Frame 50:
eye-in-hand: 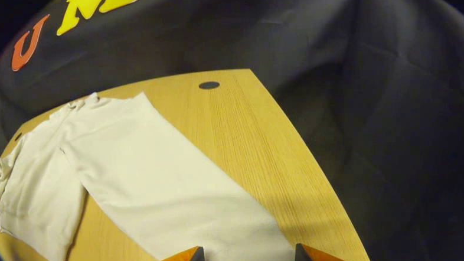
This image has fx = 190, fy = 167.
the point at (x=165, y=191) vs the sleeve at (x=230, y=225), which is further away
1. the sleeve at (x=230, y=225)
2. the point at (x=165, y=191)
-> 2
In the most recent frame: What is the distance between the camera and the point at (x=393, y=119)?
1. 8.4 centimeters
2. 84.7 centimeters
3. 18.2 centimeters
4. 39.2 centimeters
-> 4
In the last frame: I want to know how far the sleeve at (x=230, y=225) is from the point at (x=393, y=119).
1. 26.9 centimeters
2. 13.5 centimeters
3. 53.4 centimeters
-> 3
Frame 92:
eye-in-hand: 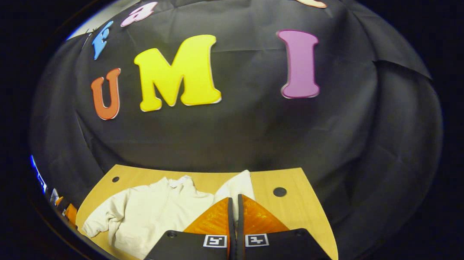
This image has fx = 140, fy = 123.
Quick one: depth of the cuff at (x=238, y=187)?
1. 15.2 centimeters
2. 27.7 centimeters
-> 1
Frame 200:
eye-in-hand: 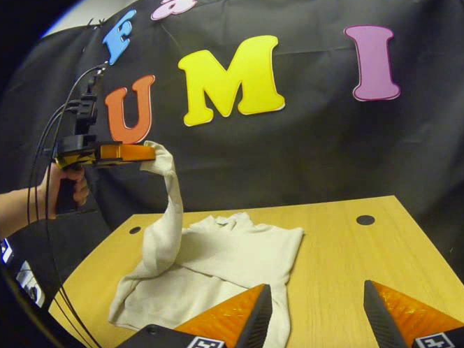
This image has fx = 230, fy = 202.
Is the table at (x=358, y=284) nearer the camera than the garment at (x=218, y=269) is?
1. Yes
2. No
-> 1
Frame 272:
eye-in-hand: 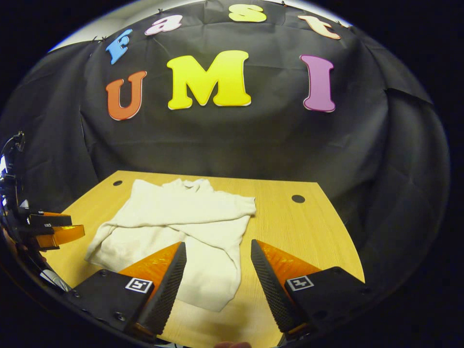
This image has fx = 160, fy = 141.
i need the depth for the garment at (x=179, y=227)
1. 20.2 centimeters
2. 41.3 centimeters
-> 2
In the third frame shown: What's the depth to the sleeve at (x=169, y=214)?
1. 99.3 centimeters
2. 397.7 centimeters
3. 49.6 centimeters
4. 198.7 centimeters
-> 3
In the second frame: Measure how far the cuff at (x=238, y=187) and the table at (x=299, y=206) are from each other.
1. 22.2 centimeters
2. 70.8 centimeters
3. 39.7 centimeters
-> 3
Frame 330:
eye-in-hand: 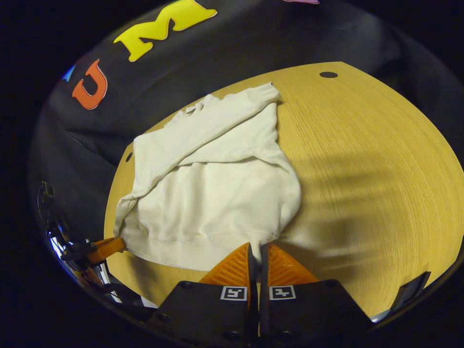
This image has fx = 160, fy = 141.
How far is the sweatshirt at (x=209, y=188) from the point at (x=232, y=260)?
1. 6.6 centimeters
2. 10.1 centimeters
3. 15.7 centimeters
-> 3
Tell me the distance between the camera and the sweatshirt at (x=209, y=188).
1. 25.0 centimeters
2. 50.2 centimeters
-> 1
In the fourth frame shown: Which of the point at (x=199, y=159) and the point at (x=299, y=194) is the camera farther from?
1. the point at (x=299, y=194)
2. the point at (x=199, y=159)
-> 2
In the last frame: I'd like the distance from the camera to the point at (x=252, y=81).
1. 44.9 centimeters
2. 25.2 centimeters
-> 1
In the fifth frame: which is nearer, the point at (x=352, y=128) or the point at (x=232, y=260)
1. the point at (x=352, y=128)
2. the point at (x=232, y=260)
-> 2
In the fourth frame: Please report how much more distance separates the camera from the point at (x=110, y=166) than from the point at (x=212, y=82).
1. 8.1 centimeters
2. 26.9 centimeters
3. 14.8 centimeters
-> 2
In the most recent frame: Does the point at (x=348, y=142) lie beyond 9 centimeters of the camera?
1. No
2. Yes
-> 2
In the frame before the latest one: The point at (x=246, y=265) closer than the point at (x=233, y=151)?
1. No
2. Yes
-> 2
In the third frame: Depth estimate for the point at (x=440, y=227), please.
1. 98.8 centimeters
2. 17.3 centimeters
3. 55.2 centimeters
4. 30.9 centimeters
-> 3
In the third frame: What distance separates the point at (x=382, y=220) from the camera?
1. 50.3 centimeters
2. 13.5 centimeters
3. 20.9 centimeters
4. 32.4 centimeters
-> 1
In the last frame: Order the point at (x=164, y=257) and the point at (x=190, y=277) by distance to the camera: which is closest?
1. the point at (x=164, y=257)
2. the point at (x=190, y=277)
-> 2
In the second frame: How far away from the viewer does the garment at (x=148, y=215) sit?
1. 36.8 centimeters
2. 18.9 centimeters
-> 1
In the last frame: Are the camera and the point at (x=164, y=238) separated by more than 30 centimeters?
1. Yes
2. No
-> 2
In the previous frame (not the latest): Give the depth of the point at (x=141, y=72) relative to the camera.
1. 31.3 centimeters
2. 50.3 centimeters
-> 2
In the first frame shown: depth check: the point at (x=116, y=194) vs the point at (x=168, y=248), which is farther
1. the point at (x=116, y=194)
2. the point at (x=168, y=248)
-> 1
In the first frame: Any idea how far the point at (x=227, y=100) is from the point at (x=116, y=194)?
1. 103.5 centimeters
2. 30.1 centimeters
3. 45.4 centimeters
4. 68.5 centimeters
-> 2
